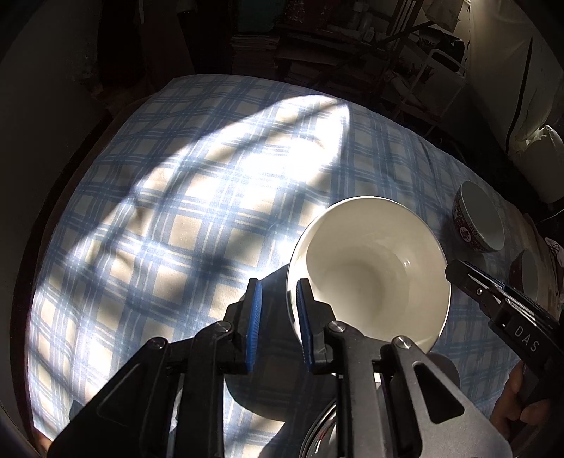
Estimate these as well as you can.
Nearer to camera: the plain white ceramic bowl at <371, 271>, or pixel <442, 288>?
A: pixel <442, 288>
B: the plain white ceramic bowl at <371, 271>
A
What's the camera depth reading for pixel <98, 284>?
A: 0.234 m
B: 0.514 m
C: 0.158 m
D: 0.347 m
C
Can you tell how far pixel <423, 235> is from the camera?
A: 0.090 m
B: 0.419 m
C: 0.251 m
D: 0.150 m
D
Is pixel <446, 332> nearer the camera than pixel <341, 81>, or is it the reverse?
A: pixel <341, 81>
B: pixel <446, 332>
B
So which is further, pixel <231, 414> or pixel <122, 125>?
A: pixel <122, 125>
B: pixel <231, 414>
A
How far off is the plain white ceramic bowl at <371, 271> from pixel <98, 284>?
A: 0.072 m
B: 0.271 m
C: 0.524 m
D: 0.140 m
B
